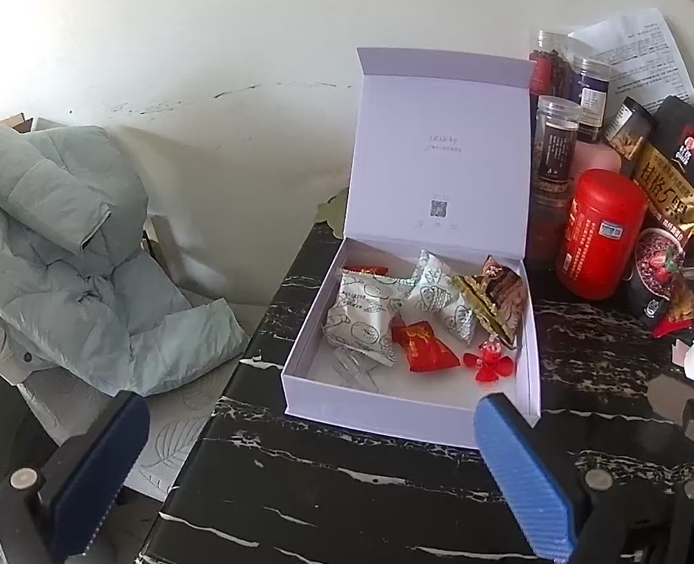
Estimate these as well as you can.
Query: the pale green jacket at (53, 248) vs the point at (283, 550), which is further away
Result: the pale green jacket at (53, 248)
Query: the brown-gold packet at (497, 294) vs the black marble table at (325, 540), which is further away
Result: the brown-gold packet
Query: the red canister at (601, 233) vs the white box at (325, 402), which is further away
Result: the red canister
